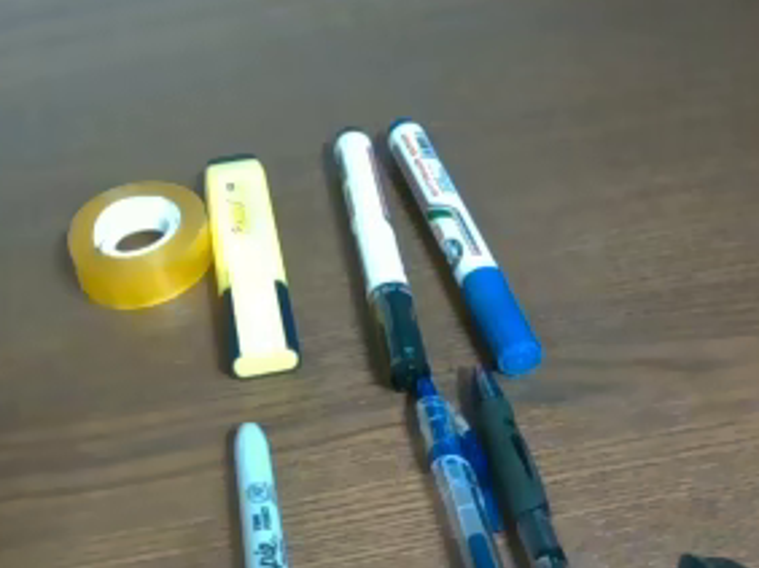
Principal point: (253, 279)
(1) xyz of the tape roll relative to the camera, in inches, axes x right, y down, z forward.
Solution: -1.8, 0.0, 12.9
